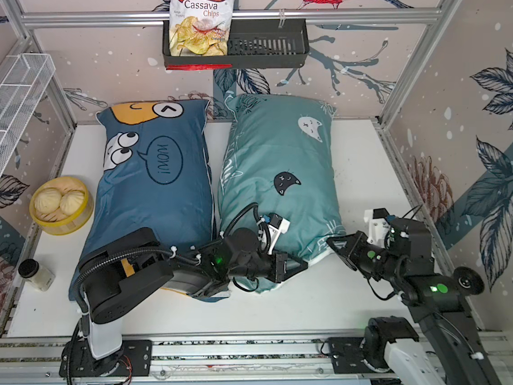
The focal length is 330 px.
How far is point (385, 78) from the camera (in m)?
1.14
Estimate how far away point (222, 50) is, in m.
0.91
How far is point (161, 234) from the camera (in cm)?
80.8
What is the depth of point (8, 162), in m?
0.73
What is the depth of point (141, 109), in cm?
107.0
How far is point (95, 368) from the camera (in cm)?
64.5
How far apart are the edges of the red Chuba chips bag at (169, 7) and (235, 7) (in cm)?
17.5
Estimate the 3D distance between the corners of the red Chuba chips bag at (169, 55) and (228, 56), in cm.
16.4
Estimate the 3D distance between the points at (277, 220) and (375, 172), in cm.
51.7
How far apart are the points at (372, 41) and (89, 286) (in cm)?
103.3
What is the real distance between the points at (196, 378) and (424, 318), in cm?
48.3
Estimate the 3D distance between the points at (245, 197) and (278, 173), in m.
0.11
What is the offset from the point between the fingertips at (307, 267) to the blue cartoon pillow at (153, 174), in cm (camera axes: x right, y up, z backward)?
-38.3, 20.6, -13.3
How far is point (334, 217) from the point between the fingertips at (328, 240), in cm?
9.1
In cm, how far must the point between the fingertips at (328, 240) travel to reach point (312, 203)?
10.1
